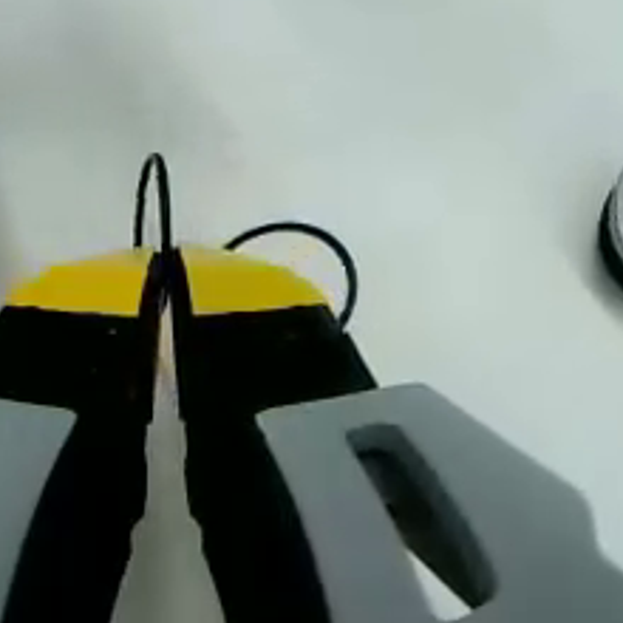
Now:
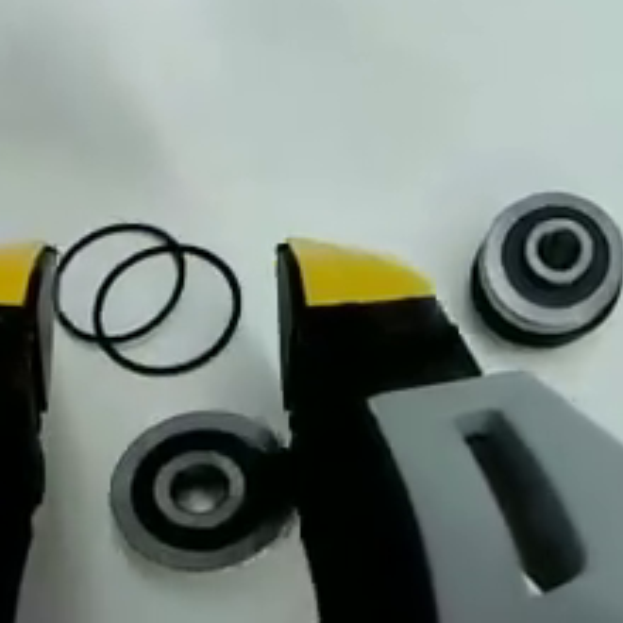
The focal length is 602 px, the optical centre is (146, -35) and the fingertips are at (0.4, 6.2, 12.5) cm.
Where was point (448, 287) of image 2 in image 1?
[568, 250]
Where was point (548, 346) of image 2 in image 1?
out of view
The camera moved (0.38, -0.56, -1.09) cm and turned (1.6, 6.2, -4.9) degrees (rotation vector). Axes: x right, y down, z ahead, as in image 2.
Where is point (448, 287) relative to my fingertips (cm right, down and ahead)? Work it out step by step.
Match in image 1: (568, 250)
Lens distortion: too large to triangulate
Estimated depth ≈ 13.3 cm
Right of the camera ≈ 8.3 cm
Down from the camera ≈ 8.9 cm
From the fingertips = (right, down, depth) − fingertips = (8.3, 8.9, 13.3) − (0.4, 6.2, 12.5) = (7.9, 2.7, 0.8) cm
Between the fingers? no
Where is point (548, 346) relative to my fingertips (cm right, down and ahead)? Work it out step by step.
Match in image 1: out of view, so can't triangulate
Estimated depth ≈ 10.5 cm
Right of the camera ≈ 10.3 cm
Down from the camera ≈ 9.8 cm
From the fingertips = (right, down, depth) − fingertips = (10.3, 9.8, 10.5) − (0.4, 6.2, 12.5) = (9.9, 3.6, -2.0) cm
Between the fingers? no
